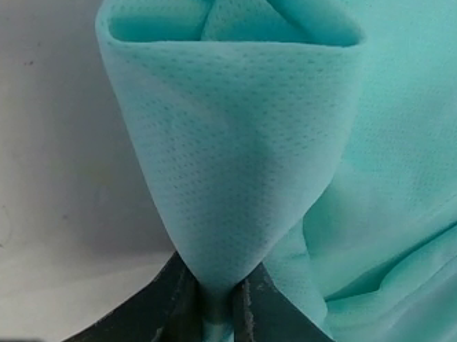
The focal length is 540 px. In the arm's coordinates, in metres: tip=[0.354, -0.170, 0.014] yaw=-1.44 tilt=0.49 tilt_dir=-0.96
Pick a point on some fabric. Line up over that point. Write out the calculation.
Fabric: pixel (399, 72)
Spot straight below the gripper: (216, 244)
Offset right in the image: about 0.051 m
Offset up in the image: about 0.044 m
Image right, in the arm's axes = (cos(yaw), sin(yaw)) = (cos(-1.44), sin(-1.44)) = (0.130, -0.991)
Image up, in the arm's axes = (-sin(yaw), cos(yaw)) = (0.991, 0.130)
Move = offset right * image right + offset up * image up = 0.051 * (0.130, -0.991) + 0.044 * (0.991, 0.130) = (0.050, -0.045) m
Goal = tip + move = (0.354, -0.170) + (0.050, -0.045) = (0.404, -0.215) m
Length of the move = sqrt(0.050^2 + (-0.045)^2) = 0.067 m
Already lined up (within 0.02 m)? 0.067 >= 0.02, so no
